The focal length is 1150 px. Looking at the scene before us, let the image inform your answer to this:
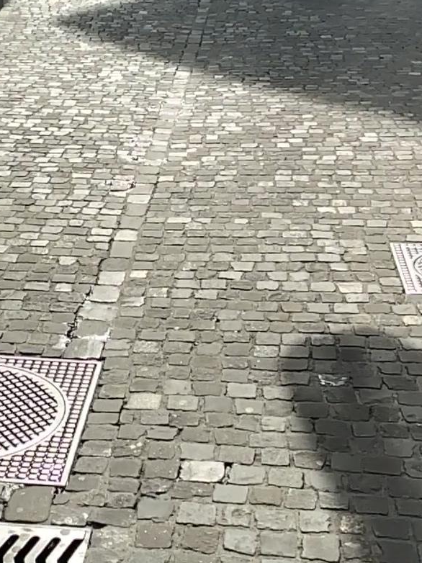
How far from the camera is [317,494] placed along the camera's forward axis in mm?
3116

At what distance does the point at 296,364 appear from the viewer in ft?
12.7

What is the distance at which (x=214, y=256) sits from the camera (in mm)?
4792

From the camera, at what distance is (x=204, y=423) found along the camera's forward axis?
3.49 meters

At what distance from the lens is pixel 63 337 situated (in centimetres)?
408
